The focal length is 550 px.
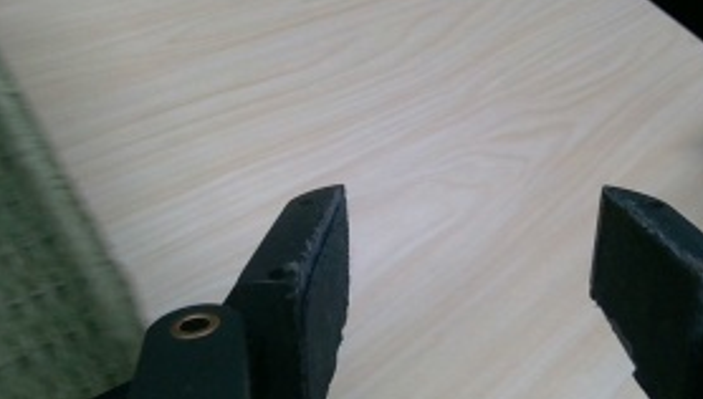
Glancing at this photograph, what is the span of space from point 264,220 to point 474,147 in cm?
13.8

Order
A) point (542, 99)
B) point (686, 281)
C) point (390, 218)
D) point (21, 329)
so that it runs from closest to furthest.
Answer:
1. point (686, 281)
2. point (21, 329)
3. point (390, 218)
4. point (542, 99)

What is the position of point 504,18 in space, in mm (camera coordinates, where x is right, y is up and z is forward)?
(123, 146, 427)

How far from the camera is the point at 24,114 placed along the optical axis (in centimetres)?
15.3

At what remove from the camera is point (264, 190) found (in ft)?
0.964

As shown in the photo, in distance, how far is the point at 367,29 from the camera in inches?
15.20

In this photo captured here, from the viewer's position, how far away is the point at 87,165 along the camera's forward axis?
287 mm

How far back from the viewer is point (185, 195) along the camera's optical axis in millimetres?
285

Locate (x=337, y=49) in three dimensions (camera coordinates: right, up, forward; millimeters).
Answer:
(-8, 100, 367)

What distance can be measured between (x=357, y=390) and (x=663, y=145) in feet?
0.933

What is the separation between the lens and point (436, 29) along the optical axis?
40.2cm

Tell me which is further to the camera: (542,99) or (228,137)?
(542,99)

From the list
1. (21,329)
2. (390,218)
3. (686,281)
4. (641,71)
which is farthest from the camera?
(641,71)

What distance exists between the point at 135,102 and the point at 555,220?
246 mm

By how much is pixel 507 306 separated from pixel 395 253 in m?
0.063

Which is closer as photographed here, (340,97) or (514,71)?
(340,97)

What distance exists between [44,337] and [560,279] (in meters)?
0.241

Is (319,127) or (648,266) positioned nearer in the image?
(648,266)

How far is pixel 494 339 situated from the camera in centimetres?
26.3

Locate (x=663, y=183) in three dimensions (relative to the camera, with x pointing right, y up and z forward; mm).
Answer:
(212, 11, 348)

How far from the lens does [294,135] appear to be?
0.319 metres

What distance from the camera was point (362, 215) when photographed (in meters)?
0.294

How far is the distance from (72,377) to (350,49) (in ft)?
0.807
